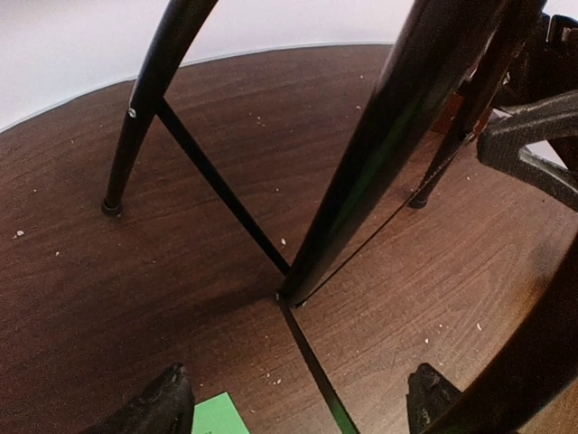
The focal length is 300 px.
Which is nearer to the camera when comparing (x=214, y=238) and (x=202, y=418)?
(x=202, y=418)

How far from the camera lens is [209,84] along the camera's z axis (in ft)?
1.120

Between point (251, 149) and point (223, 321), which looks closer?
point (223, 321)

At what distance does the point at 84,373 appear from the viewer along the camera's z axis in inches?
6.56

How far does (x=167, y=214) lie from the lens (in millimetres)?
245

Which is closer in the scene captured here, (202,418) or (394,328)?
(202,418)

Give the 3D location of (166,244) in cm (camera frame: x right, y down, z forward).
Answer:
(-10.6, 1.5, 23.2)

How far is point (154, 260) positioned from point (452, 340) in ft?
0.871

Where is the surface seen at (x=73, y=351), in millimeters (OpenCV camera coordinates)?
(-167, 93, 172)

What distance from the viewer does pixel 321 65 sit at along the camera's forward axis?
0.412m

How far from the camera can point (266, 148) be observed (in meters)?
0.304

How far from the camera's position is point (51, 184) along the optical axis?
232mm

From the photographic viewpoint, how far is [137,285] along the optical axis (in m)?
0.210

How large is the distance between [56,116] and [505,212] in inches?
23.03

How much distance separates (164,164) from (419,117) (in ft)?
0.831

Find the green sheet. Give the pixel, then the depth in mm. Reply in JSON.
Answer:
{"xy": [212, 419], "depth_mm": 175}

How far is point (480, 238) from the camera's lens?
30.5 cm

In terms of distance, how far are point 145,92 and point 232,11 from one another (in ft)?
1.077
